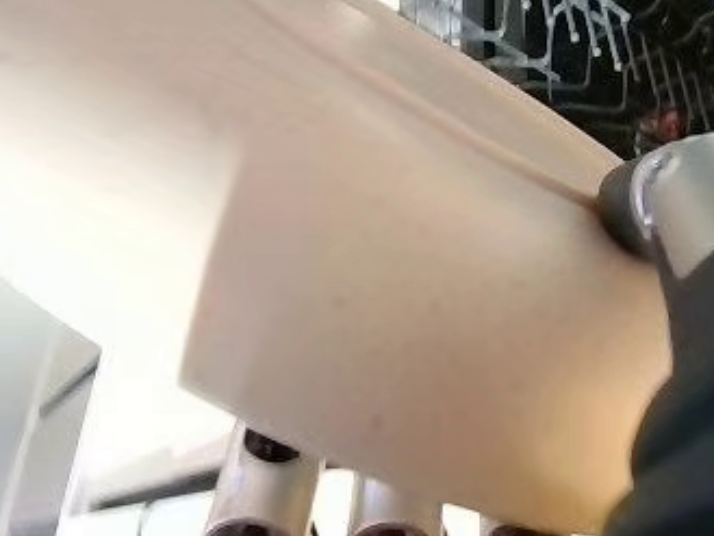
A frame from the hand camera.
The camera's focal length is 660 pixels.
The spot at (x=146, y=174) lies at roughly 3.5 inches from the camera.
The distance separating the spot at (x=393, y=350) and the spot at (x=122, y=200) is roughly 1.6 inches.
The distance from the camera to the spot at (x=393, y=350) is 3.5 inches.
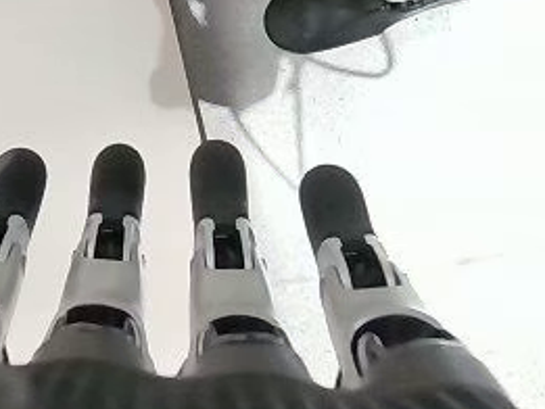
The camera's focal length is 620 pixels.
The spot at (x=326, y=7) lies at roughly 20.6 inches from the camera.
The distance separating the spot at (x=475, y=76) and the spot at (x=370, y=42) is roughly 3.3 inches.
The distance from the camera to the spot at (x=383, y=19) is 20.6 inches.
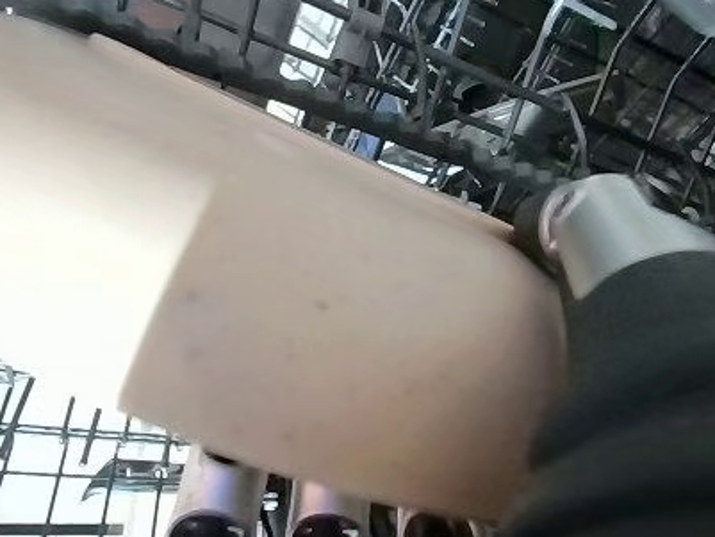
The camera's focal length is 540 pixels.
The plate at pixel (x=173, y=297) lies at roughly 3.1 inches from the camera.
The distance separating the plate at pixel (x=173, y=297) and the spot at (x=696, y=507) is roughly 2.6 inches.
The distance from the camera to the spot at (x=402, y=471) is 3.3 inches.
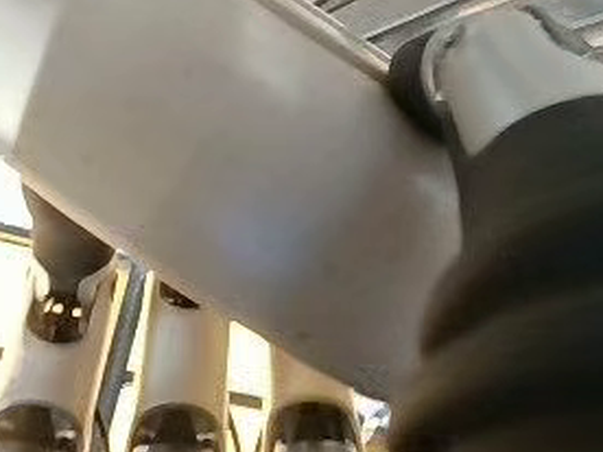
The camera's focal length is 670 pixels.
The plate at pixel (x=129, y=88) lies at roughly 3.2 inches from the camera.
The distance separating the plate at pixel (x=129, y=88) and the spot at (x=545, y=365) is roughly 2.2 inches.
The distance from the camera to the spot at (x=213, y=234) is 3.3 inches.
